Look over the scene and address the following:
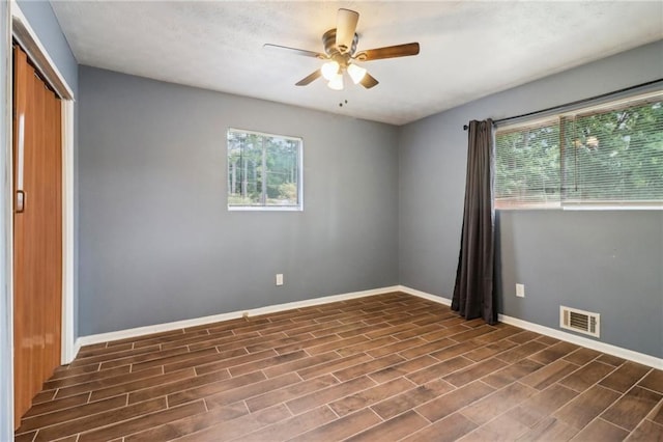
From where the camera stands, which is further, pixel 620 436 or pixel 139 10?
pixel 139 10

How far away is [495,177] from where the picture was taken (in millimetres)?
3432

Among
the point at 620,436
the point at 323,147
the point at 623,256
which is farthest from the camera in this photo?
the point at 323,147

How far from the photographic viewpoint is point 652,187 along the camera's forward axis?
2.40 meters

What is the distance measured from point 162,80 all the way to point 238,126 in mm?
812

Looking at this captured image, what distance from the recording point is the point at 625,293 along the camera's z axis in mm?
2516

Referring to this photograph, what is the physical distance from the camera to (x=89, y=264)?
9.13 ft

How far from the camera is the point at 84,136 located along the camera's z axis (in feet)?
9.04

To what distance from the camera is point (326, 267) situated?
4.09 m

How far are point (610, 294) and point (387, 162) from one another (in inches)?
114

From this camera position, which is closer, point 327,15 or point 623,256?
point 327,15

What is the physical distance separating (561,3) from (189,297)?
379 cm

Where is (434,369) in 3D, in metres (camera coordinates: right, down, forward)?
(0.76, 1.10, 2.33)

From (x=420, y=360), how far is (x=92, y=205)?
309cm

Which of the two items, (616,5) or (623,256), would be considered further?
(623,256)

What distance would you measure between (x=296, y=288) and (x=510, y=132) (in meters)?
2.97

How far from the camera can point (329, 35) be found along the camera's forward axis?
7.11 feet

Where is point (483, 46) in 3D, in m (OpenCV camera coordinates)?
(1.17, -1.35, 2.43)

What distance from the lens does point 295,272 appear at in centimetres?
385

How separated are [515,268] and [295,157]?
2.75m

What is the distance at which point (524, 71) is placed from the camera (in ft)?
9.36

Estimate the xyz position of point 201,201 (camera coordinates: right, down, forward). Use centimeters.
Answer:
(-135, -20, 327)

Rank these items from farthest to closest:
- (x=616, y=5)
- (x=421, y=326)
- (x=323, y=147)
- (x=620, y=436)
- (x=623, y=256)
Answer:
(x=323, y=147) → (x=421, y=326) → (x=623, y=256) → (x=616, y=5) → (x=620, y=436)
